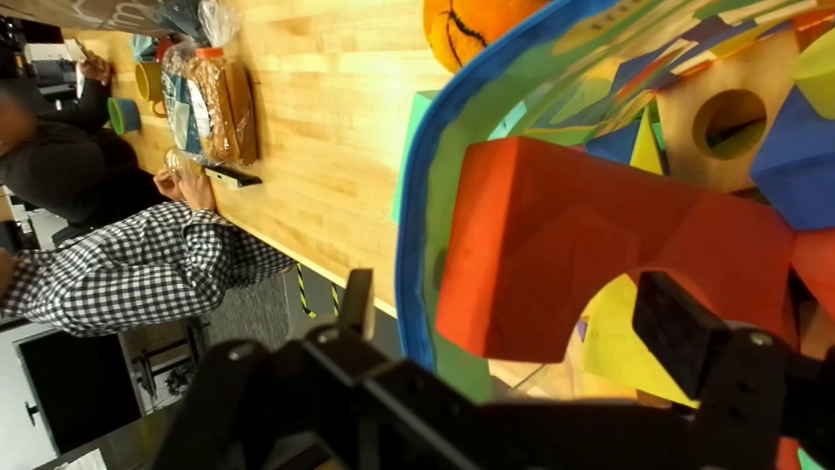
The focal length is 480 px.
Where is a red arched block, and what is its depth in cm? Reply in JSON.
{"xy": [569, 219], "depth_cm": 16.4}
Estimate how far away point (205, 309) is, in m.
1.084
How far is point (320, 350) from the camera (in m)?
0.107
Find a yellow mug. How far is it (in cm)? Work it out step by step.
Pixel: (149, 69)
Opposite edges: (147, 62), (151, 111)
Size in the image = sqrt((151 - 147)^2 + (111 - 62)^2) = 49 px
True size ≈ 11.0 cm
Distance from the camera = focal length * true size / size in the image = 480 * 11.0 / 49 = 107.8 cm
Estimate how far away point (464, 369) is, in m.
0.191
